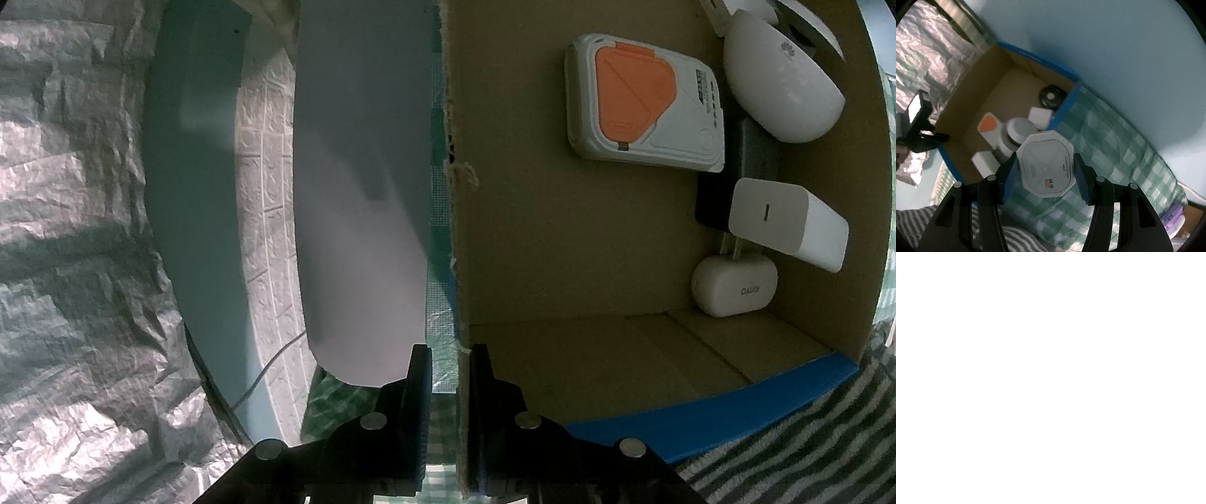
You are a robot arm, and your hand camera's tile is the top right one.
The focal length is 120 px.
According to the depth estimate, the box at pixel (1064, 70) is 17.4 centimeters from the camera.
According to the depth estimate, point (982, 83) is 26.5 centimeters from the camera.
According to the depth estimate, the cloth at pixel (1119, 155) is 23.7 centimeters from the camera.
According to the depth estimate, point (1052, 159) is 10.5 centimeters from the camera.
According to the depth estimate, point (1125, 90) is 18.0 centimeters from the camera.
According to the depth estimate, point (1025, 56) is 21.1 centimeters from the camera.
